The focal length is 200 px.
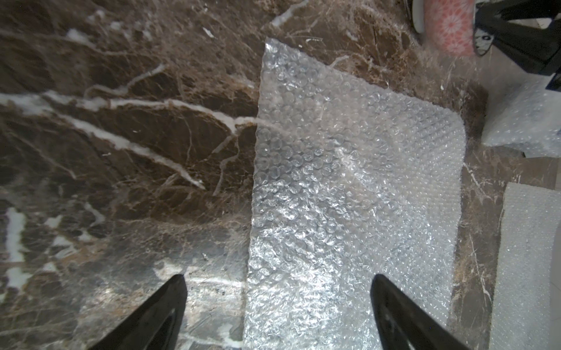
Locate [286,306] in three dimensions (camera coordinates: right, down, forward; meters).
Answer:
(0.008, 0.106, 0.169)

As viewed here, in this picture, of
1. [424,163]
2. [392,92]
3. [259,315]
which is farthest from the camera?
[424,163]

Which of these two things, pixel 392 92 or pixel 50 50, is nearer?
pixel 50 50

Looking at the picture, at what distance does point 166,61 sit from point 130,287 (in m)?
0.134

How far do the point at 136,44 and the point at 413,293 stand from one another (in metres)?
0.358

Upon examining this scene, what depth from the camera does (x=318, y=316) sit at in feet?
0.606

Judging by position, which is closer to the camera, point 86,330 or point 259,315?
point 86,330

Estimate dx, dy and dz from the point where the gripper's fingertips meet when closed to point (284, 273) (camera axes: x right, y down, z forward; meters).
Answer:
(0.006, 0.028, 0.072)

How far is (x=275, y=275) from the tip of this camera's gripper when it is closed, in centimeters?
7.3

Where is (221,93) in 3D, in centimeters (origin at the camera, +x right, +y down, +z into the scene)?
(-3.9, -5.3, 13.8)

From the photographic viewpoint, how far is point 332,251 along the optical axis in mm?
188

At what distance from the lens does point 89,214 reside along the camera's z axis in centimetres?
11.1

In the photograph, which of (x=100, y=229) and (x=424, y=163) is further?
(x=424, y=163)

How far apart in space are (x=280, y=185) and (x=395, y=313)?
0.342ft

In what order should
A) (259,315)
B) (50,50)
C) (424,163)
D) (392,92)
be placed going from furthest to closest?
(424,163) → (392,92) → (259,315) → (50,50)

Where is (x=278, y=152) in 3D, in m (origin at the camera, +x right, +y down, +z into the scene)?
(0.001, -0.017, 0.158)

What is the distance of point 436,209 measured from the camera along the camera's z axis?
0.262 metres

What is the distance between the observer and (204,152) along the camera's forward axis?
135mm

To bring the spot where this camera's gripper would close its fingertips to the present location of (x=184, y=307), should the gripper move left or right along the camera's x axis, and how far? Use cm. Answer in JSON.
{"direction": "left", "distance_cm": 4.5}

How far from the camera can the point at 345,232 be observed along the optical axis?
0.194 meters

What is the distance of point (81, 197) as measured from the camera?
10.9cm

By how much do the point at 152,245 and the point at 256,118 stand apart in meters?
0.107

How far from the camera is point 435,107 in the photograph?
0.818ft

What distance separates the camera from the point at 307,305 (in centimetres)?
17.9

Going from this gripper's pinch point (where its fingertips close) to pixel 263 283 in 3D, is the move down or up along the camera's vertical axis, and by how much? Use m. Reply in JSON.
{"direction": "down", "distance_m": 0.031}

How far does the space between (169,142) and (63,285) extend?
0.092 m

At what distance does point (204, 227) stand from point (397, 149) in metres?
0.212
